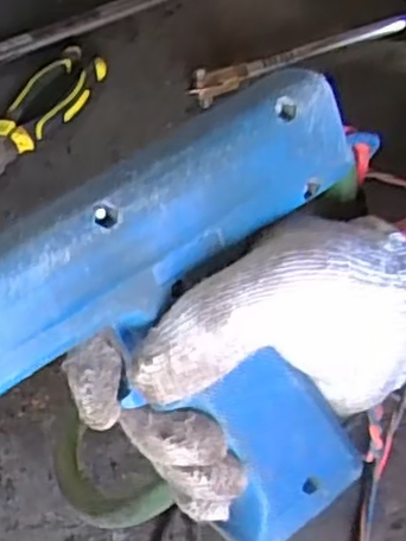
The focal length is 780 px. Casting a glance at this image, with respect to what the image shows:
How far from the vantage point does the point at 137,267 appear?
0.239 m

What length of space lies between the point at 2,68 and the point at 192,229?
2.008 feet

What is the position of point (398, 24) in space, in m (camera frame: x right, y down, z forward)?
(0.190, -0.241, 0.819)

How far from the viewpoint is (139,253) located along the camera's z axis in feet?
0.782

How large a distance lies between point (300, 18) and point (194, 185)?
0.665 meters

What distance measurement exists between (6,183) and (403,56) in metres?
0.424

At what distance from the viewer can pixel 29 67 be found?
2.597 ft

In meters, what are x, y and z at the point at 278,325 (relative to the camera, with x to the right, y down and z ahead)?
(0.023, 0.017, 0.245)

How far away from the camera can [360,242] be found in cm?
27.5

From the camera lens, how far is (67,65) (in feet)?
2.594

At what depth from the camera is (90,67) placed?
2.557 ft

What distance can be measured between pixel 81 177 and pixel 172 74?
14.4 cm

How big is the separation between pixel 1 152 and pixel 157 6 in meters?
0.244

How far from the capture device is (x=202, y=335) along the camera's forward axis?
23.2cm

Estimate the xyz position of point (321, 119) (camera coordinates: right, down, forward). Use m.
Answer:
(0.037, -0.048, 0.263)

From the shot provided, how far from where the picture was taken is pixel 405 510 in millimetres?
612

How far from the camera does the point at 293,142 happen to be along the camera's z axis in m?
0.259

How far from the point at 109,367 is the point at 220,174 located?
0.242 ft
